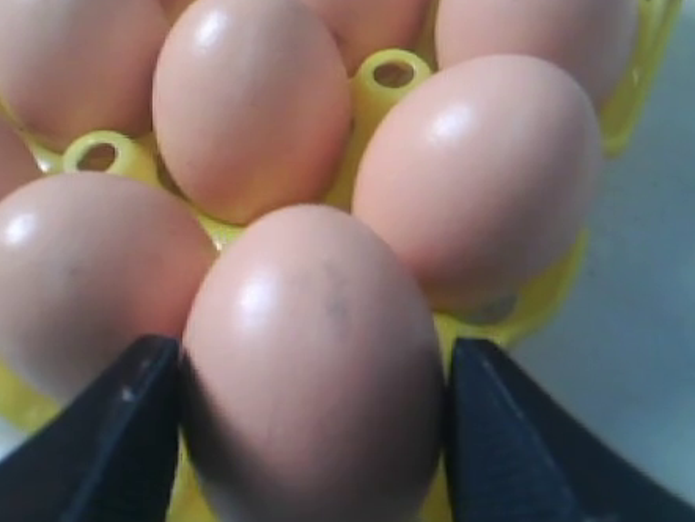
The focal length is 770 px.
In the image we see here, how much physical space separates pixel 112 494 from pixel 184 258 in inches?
2.32

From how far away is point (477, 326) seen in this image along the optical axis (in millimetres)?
155

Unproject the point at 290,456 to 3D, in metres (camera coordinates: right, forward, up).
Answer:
(-0.008, 0.106, -0.026)

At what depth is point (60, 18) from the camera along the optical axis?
0.513ft

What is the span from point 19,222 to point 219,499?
2.24 inches

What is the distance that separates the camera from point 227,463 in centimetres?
11.0

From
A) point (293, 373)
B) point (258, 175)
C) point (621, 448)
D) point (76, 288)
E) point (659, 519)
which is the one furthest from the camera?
point (621, 448)

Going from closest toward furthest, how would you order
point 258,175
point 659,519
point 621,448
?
point 659,519 < point 258,175 < point 621,448

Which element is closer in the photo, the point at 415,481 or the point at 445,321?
the point at 415,481

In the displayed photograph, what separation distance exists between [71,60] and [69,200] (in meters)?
0.040

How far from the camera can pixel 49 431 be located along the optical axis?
0.088m

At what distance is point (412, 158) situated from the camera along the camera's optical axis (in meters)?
0.140

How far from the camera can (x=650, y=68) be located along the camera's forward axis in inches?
7.35

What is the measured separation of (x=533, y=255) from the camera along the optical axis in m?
0.141

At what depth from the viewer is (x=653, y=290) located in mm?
195

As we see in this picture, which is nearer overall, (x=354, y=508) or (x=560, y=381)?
(x=354, y=508)

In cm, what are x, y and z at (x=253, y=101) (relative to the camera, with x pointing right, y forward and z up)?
(-1.8, 14.5, 3.0)

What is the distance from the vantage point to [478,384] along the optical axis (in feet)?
0.345

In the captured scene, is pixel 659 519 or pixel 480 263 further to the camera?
pixel 480 263

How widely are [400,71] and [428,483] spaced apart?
0.312 feet

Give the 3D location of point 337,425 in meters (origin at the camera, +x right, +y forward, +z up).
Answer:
(-0.001, 0.106, -0.022)

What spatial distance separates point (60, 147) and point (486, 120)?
0.330 feet

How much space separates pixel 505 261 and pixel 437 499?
43mm
